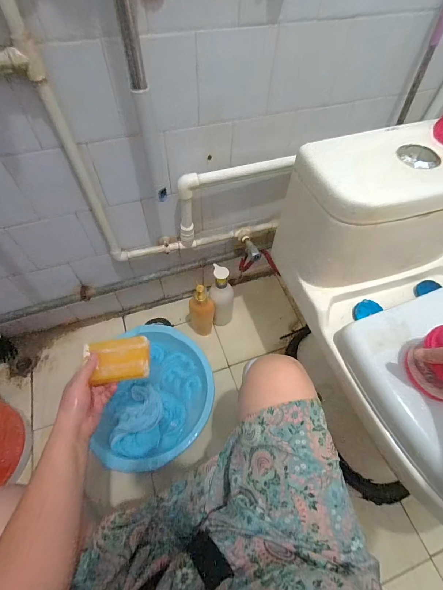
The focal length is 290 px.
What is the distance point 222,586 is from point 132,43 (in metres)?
0.68

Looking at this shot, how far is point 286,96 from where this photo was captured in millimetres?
605

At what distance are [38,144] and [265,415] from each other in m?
0.61

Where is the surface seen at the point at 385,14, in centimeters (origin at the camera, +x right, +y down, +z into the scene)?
(31.1, -53.3, 54.6)

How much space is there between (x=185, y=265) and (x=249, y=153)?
0.38 metres

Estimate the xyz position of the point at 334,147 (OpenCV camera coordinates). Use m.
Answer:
(0.197, -0.256, 0.499)

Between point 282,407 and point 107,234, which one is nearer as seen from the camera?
point 282,407

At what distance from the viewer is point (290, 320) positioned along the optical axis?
1035 millimetres

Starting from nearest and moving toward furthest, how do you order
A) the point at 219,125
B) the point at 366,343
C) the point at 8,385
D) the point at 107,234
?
the point at 366,343 → the point at 219,125 → the point at 107,234 → the point at 8,385

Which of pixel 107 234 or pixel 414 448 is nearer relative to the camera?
pixel 414 448

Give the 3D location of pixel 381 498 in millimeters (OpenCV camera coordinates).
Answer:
(422, 537, 760)

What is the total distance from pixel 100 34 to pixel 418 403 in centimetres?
74.5

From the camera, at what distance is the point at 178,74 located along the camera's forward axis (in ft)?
1.67

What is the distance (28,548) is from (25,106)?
2.008ft

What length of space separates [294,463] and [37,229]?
0.70m

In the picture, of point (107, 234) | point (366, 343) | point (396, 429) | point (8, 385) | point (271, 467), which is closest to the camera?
point (271, 467)

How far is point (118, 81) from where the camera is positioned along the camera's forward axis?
0.49 meters

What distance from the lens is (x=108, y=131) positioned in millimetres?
548

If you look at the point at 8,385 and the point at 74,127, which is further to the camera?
the point at 8,385

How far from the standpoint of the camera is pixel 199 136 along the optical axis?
2.014ft

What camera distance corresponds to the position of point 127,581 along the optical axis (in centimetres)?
37.6

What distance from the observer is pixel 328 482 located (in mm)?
391

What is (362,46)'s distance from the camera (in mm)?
578
